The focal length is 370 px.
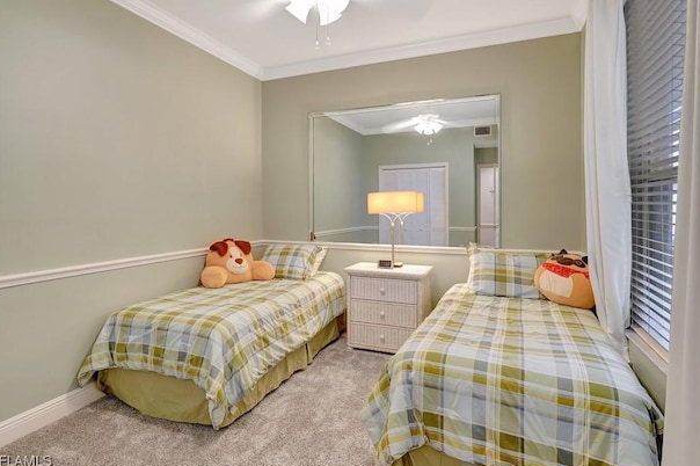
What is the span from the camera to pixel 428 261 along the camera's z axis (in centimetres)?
337

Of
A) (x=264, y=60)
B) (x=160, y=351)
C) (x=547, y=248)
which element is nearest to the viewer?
(x=160, y=351)

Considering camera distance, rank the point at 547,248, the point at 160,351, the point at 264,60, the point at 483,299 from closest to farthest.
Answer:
the point at 160,351, the point at 483,299, the point at 547,248, the point at 264,60

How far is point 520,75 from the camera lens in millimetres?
3011

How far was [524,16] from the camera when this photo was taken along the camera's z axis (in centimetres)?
281

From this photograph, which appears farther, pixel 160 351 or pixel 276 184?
pixel 276 184

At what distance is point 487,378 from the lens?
1.45 meters

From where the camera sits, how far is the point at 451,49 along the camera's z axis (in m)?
3.17

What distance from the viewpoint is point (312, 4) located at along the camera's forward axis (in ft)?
7.84

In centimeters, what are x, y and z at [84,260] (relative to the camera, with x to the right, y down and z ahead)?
(-163, 17, 227)

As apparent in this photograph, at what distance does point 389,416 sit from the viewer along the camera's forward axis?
1536 millimetres

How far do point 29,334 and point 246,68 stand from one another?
2781 millimetres

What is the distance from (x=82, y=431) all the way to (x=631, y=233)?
119 inches

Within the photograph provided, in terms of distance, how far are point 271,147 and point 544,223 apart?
2652mm

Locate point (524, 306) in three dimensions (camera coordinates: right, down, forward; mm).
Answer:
(1065, 449, 2318)

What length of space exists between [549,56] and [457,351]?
256cm

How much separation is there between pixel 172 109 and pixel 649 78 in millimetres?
2976

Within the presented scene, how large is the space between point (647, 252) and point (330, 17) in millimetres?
2341

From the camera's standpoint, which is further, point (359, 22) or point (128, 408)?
point (359, 22)

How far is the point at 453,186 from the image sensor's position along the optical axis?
3.28 metres

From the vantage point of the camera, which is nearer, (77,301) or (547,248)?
(77,301)

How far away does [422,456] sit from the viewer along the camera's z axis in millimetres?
1552

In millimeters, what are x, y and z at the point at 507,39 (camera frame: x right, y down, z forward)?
(1260, -1553, 3015)
